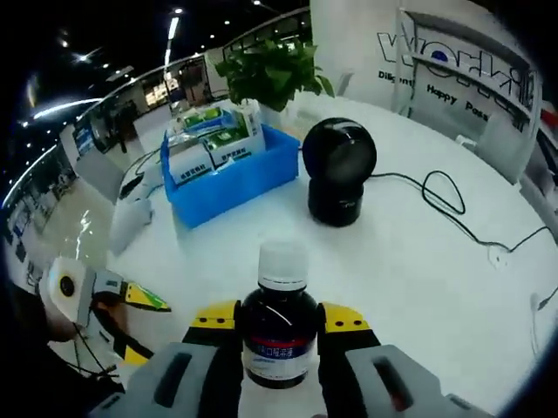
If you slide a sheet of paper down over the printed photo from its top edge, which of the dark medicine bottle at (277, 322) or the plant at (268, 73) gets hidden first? the plant
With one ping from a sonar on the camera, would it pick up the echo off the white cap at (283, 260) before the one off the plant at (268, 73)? yes
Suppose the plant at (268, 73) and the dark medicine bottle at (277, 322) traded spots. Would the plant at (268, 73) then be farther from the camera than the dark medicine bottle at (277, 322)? no
